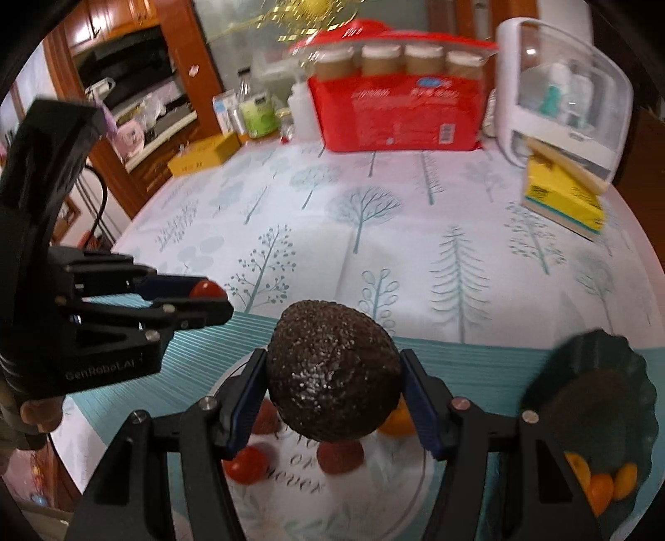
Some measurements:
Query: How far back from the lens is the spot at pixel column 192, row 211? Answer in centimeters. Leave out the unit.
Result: 39
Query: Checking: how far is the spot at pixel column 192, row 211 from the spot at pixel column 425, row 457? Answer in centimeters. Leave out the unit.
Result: 48
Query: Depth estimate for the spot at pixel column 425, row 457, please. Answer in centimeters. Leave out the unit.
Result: 15
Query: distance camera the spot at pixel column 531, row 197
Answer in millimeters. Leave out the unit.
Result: 246
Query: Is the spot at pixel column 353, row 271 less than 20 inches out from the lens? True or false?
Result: true
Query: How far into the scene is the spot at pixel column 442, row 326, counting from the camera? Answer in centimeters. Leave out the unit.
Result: 20
